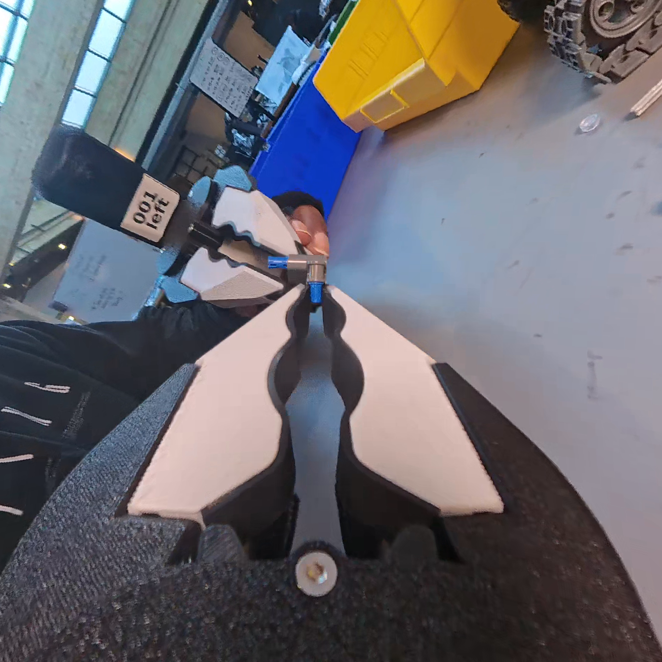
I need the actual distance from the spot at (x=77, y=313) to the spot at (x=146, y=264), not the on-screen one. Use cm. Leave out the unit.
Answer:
62.9
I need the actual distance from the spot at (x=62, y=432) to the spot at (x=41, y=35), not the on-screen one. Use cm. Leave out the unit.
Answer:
553.4
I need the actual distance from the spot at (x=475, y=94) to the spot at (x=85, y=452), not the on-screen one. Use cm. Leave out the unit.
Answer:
41.8
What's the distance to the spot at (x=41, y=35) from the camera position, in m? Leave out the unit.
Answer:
3.877
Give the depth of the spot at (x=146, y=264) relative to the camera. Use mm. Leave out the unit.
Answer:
2816
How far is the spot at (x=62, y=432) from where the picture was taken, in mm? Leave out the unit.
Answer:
317
